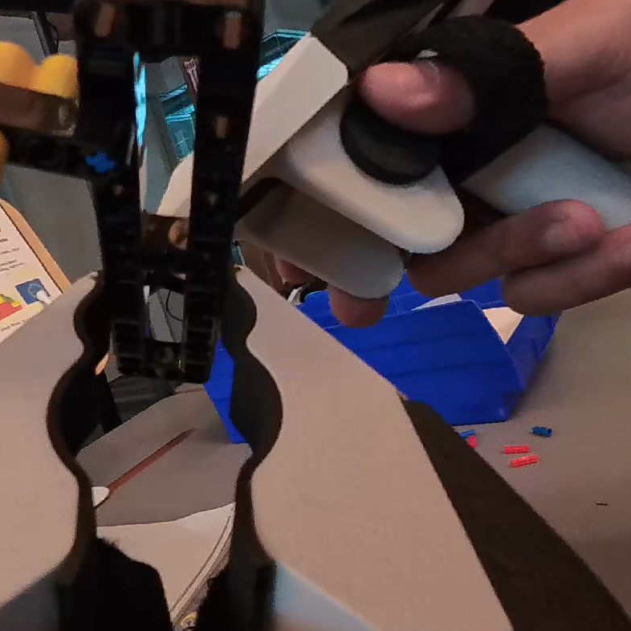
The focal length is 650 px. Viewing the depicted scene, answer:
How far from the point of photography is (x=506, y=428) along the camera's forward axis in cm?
52.5

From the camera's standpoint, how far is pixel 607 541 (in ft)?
1.178

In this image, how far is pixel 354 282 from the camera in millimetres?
189

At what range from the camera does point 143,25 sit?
0.079 meters

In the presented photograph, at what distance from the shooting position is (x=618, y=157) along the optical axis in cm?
21.1

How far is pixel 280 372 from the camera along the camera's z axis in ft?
0.333

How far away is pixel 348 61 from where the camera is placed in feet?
0.511

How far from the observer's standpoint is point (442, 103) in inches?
6.35
